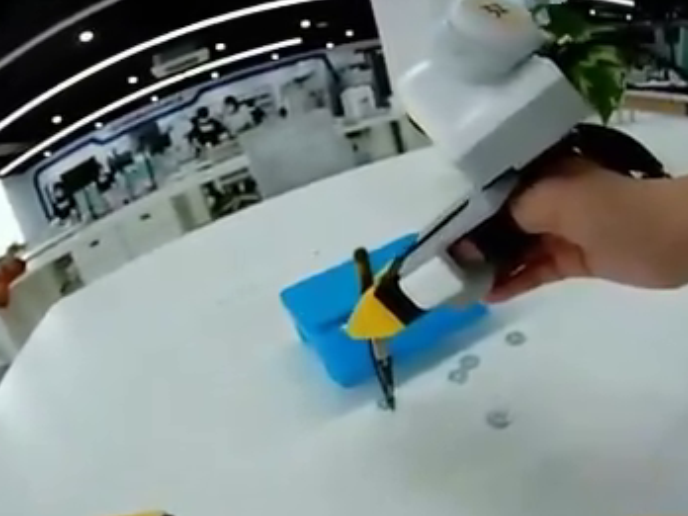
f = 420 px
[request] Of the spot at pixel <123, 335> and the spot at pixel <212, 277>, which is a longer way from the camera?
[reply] The spot at pixel <212, 277>.
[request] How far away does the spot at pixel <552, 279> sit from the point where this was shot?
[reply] 219 mm.
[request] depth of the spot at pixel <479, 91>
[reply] 154 mm.
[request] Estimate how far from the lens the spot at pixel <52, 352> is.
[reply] 631 mm.
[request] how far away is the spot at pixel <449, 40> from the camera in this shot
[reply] 148 mm.
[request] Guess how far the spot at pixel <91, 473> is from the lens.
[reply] 305 mm.
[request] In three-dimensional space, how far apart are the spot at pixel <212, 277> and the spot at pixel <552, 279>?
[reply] 577 mm.
